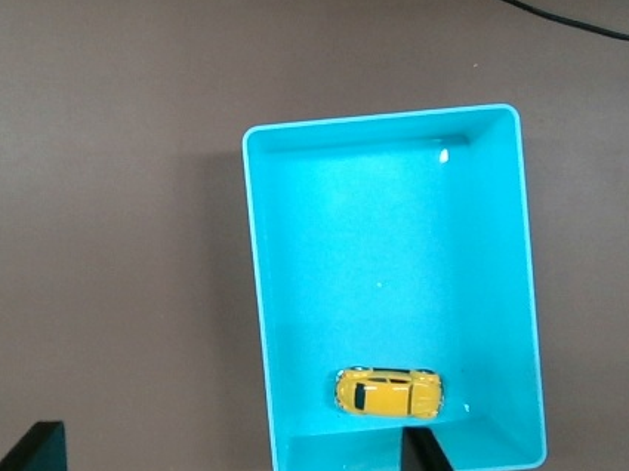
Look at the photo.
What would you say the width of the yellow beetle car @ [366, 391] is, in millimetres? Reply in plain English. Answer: The estimated width of the yellow beetle car @ [366, 391] is 45 mm.
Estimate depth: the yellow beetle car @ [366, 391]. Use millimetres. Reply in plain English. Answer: Seen from the camera, the yellow beetle car @ [366, 391] lies at a depth of 564 mm.
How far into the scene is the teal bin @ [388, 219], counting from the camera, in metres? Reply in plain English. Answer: Looking through the camera, the teal bin @ [388, 219] is about 0.591 m away.
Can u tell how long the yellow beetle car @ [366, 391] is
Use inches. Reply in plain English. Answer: Lengthwise, the yellow beetle car @ [366, 391] comes in at around 4.1 in.
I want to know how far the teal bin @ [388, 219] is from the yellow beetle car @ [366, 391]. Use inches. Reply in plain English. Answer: From the teal bin @ [388, 219] to the yellow beetle car @ [366, 391] it is 6.9 in.
